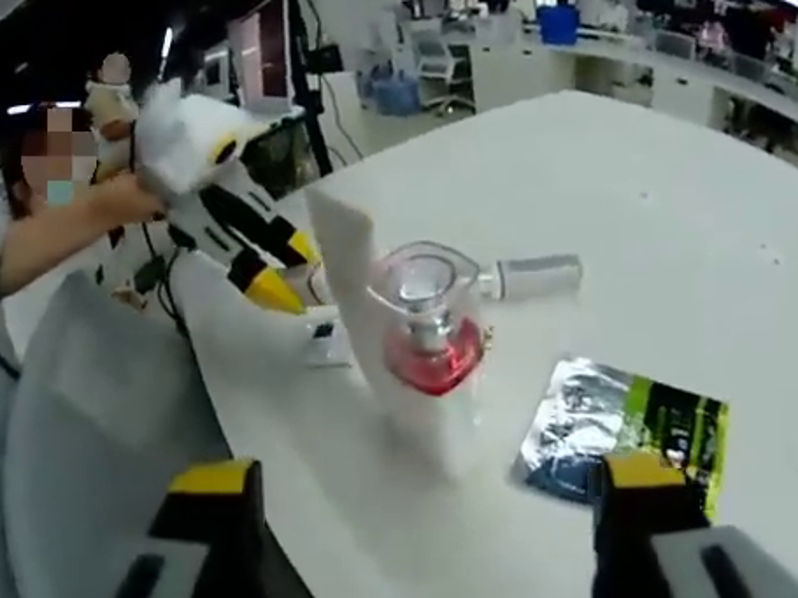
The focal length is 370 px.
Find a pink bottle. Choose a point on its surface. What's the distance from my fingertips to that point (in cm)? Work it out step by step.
Where the fingertips would meet: pixel (460, 448), depth: about 12.8 cm
Pink bottle: pixel (427, 281), depth: about 13.4 cm
Forward = object depth - fingertip depth = 13.4 - 12.8 = 0.6 cm
Right of the fingertips: about -1.2 cm
Down from the fingertips: about -6.1 cm
Total distance = sqrt(forward^2 + right^2 + down^2) = sqrt(0.6^2 + (-1.2)^2 + (-6.1)^2) = 6.2 cm
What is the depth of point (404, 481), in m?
0.23
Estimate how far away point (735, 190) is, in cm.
45.3
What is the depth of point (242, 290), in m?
0.25
